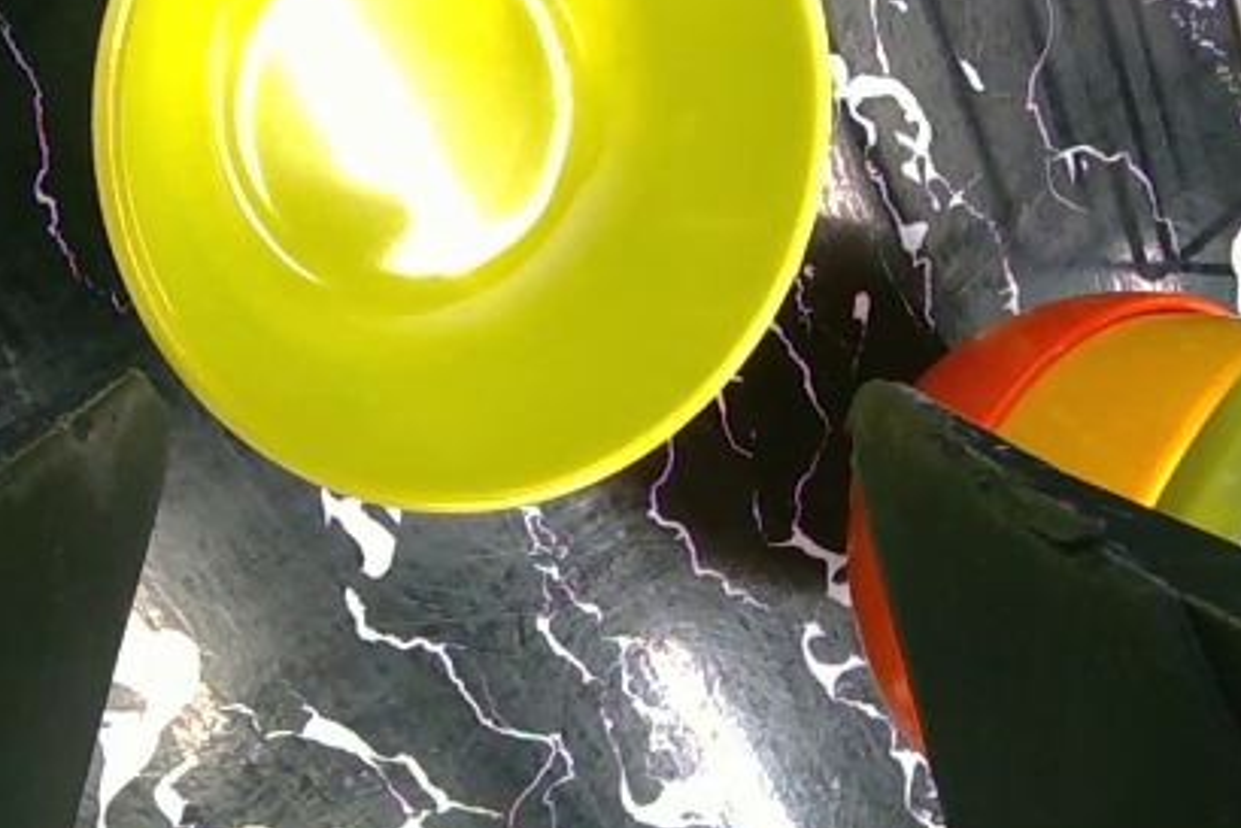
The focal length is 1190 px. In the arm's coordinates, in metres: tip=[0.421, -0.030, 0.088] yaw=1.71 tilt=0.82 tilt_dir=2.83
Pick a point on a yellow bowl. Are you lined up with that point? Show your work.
Yellow bowl: pixel (459, 83)
Where the gripper would land if lowered straight down: (365, 317)
Offset right in the image ≈ 0.019 m
Offset up in the image ≈ 0.040 m
Image right, in the arm's axes = (cos(yaw), sin(yaw)) = (cos(1.71), sin(1.71)) = (-0.139, 0.990)
Image up, in the arm's axes = (-sin(yaw), cos(yaw)) = (-0.990, -0.139)
Move = offset right × image right + offset up × image up = 0.019 × (-0.139, 0.990) + 0.040 × (-0.990, -0.139) = (-0.042, 0.013) m
Target = tip + move = (0.421, -0.030) + (-0.042, 0.013) = (0.379, -0.017) m
Distance to move = √((-0.042)² + 0.013²) = 0.044 m
Lined up (within 0.02 m)? 0.044 ≥ 0.02, so no
